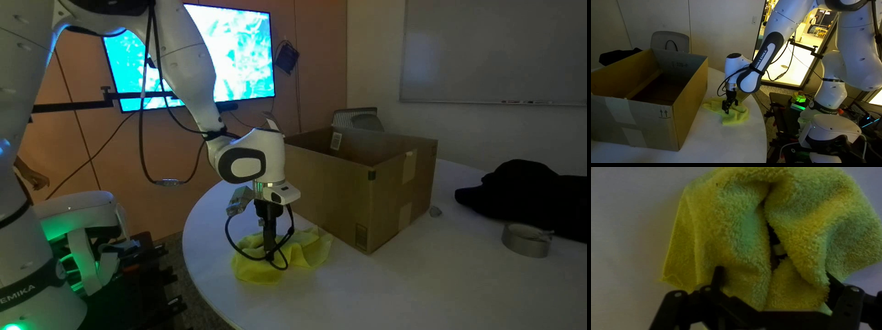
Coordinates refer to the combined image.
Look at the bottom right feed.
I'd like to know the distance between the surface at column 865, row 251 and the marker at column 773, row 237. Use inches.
approx. 3.1 inches
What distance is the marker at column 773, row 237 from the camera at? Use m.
approx. 0.144 metres
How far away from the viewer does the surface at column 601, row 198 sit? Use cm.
approx. 17.1 centimetres
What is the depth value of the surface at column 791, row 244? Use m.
approx. 0.128 metres
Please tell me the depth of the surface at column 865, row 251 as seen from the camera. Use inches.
approx. 5.6 inches
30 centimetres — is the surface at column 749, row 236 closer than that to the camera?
yes
